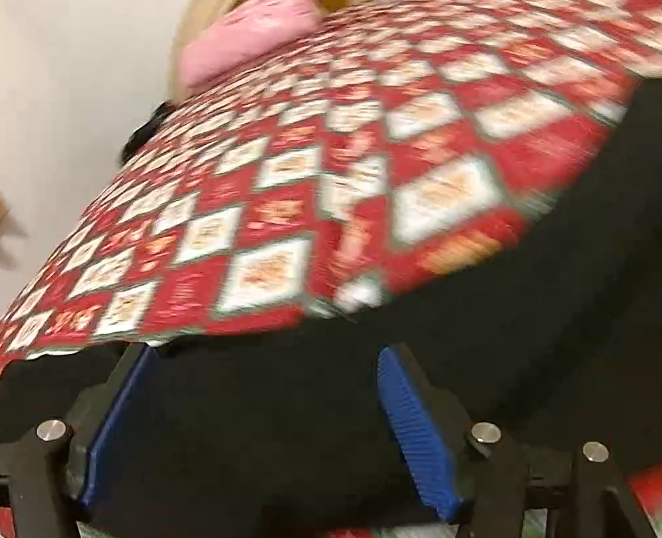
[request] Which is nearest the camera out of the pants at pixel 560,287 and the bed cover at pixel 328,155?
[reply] pants
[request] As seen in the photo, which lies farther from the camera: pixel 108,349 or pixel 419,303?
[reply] pixel 108,349
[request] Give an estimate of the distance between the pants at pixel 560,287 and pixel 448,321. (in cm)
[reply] 7.1
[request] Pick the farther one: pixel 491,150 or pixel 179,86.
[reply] pixel 179,86
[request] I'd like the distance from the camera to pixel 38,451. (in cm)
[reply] 6.2
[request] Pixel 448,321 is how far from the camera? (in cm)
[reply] 23.8
